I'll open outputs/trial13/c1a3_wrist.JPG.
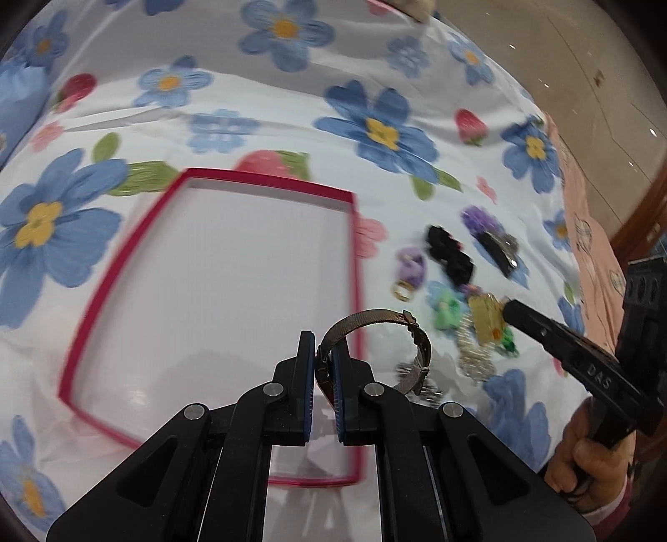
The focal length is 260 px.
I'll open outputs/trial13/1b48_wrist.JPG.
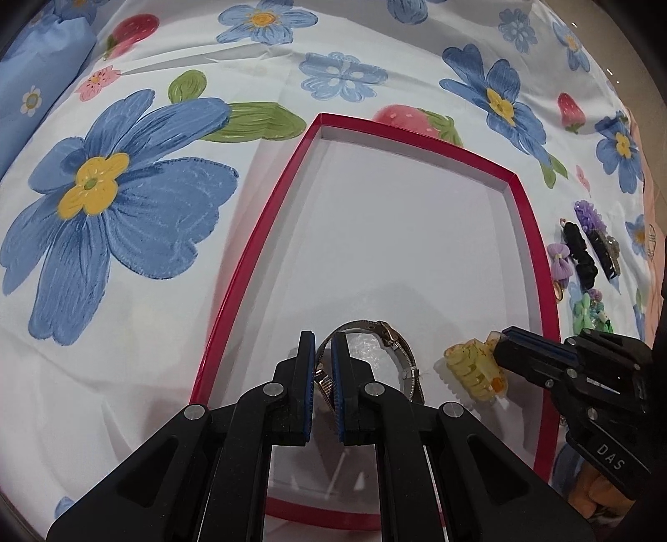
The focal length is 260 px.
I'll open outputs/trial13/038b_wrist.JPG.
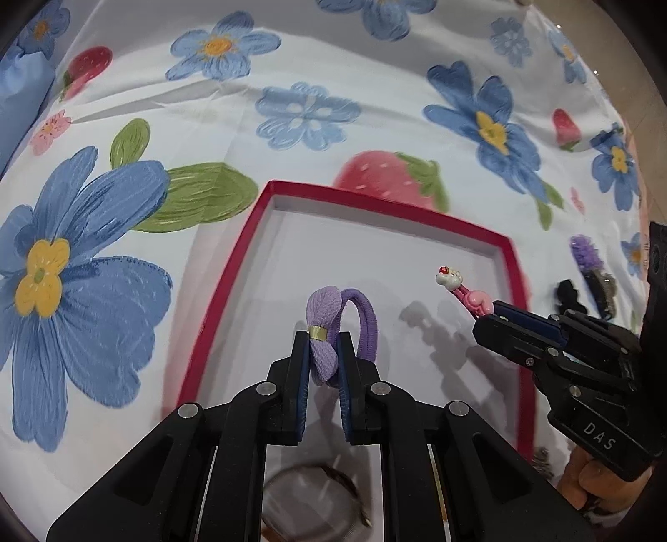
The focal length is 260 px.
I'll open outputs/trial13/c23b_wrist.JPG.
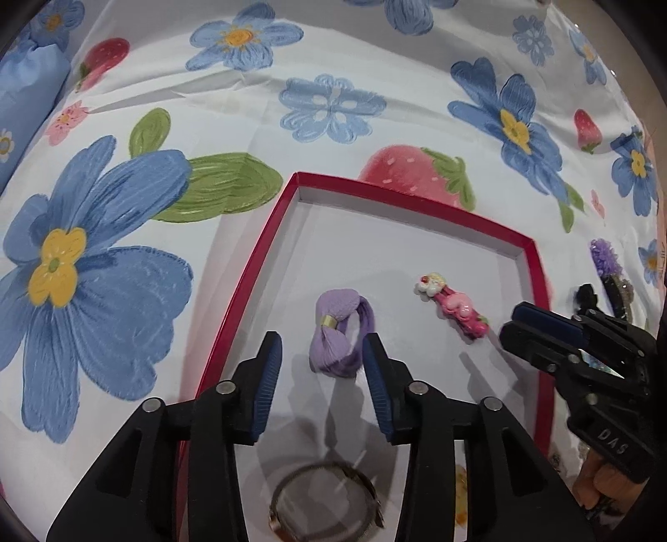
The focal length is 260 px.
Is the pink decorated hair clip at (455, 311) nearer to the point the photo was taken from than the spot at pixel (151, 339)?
no

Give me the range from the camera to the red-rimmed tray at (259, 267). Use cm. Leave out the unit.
15.3

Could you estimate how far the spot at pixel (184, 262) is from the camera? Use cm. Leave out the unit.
15.1

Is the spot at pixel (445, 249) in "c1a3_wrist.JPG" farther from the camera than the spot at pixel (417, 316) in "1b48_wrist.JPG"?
yes

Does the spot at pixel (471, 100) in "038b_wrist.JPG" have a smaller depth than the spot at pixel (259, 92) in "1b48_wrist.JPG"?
no

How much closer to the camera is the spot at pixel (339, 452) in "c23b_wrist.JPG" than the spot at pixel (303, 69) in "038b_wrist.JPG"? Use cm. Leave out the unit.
12.4

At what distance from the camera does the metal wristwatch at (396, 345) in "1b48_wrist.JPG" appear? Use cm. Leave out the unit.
13.8

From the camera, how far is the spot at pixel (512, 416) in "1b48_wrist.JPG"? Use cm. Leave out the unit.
12.1

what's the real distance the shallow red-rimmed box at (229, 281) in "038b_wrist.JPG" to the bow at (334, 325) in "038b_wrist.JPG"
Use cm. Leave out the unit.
7.0

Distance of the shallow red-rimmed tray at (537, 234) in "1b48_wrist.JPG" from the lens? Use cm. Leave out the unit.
16.5

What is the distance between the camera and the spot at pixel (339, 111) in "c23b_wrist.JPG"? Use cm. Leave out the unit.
23.3

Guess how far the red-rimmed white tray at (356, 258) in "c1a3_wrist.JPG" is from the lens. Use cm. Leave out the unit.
23.3

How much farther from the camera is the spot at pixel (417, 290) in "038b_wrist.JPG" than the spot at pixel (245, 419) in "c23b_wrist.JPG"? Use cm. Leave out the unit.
11.6

